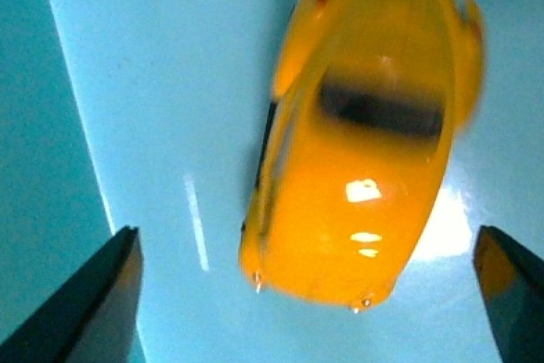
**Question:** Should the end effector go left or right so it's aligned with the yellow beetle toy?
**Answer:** Right, judging by the image.

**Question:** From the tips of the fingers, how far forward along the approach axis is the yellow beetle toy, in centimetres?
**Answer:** Approx. 1.6 centimeters.

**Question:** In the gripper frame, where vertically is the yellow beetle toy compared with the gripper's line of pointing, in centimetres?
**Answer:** Roughly 1.0 centimeters up.

